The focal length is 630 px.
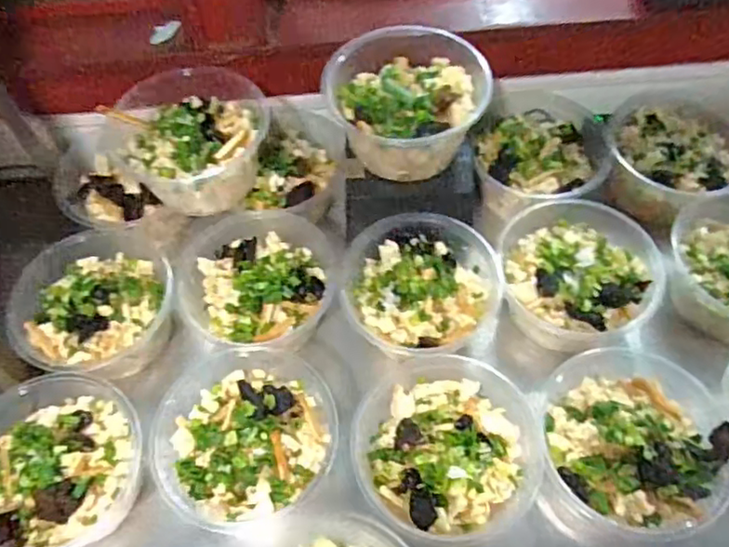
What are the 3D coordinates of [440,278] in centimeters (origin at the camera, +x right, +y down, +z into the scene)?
(8.0, 0.5, 66.2)

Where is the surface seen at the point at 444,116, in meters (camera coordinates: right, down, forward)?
(0.081, -0.157, 0.633)

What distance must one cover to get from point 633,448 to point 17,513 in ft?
1.795

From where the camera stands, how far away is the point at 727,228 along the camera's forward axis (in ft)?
2.278

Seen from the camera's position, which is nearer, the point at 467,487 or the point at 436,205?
the point at 467,487

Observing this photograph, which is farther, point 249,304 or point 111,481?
point 249,304

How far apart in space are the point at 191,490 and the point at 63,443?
12.4 cm

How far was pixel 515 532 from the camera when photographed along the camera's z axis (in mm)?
610

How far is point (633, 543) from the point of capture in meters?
0.597

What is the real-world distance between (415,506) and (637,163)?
0.494 metres

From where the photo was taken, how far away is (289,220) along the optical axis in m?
0.709

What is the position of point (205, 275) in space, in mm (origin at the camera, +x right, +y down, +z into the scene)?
(-175, 3, 693)

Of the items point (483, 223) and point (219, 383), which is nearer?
point (219, 383)

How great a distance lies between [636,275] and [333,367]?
337 mm

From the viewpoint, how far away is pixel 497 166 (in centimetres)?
76.6

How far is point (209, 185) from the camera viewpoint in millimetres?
668

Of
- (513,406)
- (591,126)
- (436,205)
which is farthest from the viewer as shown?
(591,126)

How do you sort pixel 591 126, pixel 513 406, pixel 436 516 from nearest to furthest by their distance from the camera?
1. pixel 436 516
2. pixel 513 406
3. pixel 591 126

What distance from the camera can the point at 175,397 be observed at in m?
0.614

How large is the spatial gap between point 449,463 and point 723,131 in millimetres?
536

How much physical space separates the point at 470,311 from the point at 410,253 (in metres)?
0.094

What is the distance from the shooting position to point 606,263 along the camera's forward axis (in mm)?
674

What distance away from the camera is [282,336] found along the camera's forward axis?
66.1cm
